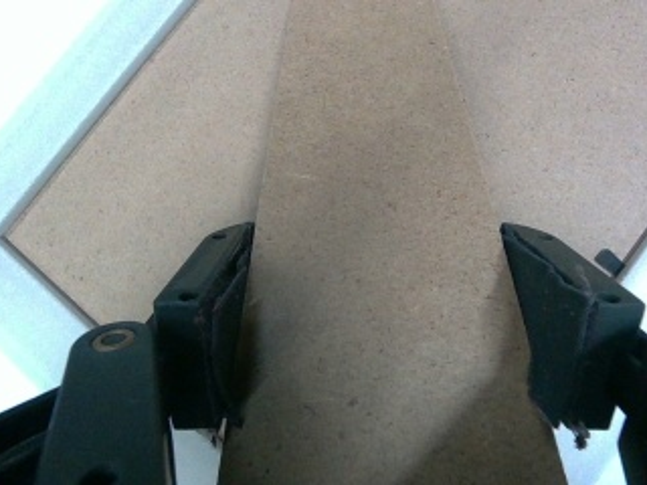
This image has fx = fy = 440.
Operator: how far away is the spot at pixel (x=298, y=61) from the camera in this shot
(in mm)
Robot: Somewhere near 115 millimetres.
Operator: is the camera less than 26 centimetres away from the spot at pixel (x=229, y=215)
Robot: yes
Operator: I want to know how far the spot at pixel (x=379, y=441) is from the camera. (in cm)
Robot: About 8.2 centimetres from the camera.
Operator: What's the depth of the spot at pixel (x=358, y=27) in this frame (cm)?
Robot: The depth is 11.9 centimetres.
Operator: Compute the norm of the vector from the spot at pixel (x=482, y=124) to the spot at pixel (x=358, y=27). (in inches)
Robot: About 1.9 inches, straight-line.
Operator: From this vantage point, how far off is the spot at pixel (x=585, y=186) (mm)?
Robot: Somewhere near 128 millimetres.
